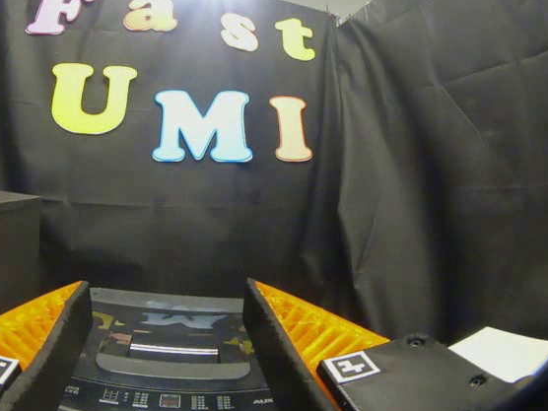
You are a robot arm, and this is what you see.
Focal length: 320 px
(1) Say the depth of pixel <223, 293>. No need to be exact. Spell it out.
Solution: one hundred fourteen centimetres
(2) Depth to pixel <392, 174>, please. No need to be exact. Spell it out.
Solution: one hundred sixteen centimetres
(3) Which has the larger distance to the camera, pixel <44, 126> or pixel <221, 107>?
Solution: pixel <221, 107>
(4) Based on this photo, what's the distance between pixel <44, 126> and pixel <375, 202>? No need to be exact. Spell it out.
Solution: one hundred twenty-three centimetres
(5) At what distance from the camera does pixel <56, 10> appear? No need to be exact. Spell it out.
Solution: eighty-six centimetres
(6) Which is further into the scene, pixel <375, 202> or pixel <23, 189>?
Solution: pixel <375, 202>
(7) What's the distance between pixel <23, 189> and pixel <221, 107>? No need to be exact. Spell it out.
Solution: eighty centimetres
